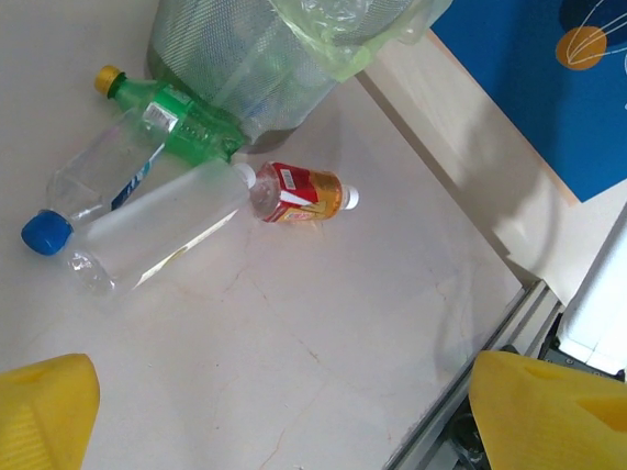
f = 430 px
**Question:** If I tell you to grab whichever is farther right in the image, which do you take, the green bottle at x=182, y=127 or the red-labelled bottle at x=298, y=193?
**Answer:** the red-labelled bottle

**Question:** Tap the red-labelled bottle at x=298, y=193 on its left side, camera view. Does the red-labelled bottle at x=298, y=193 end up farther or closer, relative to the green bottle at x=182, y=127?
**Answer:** farther

